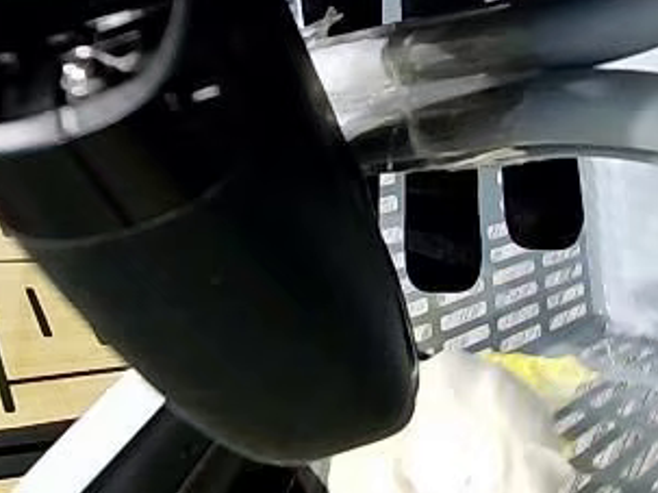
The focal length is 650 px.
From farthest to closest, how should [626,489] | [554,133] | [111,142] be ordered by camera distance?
[626,489] > [554,133] > [111,142]

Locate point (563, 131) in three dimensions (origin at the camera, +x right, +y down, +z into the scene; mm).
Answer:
(31, -15, 82)

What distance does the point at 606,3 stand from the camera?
76 millimetres

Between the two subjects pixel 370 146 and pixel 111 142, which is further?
pixel 370 146

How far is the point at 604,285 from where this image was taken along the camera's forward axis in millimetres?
398

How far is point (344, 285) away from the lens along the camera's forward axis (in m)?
0.065

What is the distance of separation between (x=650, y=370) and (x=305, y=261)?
34.6cm

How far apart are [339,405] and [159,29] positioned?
4.5cm

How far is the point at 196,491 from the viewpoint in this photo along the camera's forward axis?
18.8cm

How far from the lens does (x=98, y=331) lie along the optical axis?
69mm

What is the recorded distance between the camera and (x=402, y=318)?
8.1cm

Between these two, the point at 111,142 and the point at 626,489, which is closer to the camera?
the point at 111,142

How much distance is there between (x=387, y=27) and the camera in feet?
0.305

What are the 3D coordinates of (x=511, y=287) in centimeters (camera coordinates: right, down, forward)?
(10.6, 2.3, 37.7)

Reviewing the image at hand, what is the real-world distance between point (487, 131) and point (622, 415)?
284 millimetres

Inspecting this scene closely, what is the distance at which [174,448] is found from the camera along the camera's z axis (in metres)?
0.186

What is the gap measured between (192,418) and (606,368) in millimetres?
331

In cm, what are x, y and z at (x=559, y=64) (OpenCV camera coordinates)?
(3.0, -2.4, 8.1)

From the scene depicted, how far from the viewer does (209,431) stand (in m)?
0.082

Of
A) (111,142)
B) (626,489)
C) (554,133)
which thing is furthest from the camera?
(626,489)

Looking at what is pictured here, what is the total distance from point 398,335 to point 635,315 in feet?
1.168
